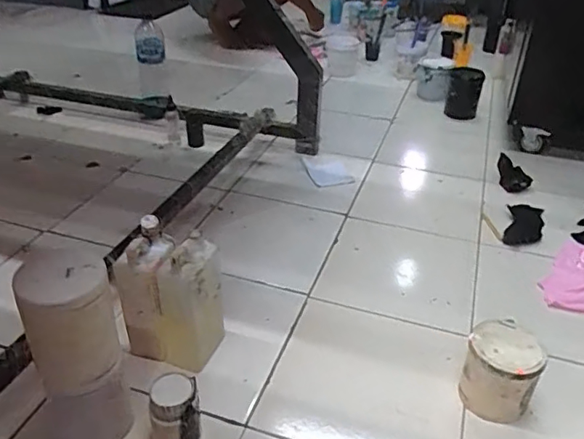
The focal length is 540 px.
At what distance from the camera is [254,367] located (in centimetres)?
87.6

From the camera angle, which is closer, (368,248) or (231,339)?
(231,339)

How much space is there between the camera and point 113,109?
6.070ft

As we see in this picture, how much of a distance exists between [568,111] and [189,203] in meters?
1.12

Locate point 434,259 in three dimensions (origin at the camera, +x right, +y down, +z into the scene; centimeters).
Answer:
(30.5, 8.6, 114.5)

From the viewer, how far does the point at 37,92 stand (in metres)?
1.99

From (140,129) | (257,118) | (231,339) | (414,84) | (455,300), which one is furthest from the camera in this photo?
(414,84)

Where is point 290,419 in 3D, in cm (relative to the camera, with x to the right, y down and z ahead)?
(-0.3, 30.3, 81.5)

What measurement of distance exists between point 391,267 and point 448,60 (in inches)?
56.86

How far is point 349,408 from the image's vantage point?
0.82 meters

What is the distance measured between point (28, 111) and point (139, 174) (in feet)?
2.62

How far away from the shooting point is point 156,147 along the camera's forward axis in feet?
5.59

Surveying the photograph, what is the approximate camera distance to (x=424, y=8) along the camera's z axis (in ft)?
8.65

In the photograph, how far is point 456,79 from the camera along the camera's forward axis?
1823 mm

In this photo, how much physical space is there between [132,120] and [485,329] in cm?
142.0

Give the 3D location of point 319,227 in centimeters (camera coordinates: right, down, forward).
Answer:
(6.6, 2.0, 126.3)

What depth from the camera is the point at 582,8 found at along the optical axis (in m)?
1.41

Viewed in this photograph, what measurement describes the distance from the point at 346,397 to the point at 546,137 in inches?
44.35

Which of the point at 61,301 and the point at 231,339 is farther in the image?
the point at 231,339

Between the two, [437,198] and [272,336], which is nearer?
[272,336]

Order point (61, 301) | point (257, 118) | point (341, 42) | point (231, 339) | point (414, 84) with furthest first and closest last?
point (341, 42), point (414, 84), point (257, 118), point (231, 339), point (61, 301)

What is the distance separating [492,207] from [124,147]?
1.16m

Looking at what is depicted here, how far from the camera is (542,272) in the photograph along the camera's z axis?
112.6 centimetres
